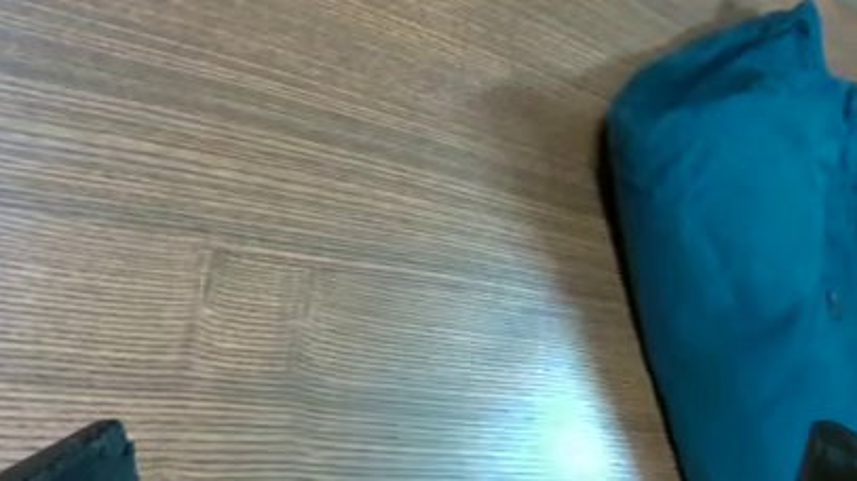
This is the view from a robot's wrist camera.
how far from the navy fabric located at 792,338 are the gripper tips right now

0.297 m

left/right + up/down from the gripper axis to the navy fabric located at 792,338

0.161 m to the right and 0.136 m down

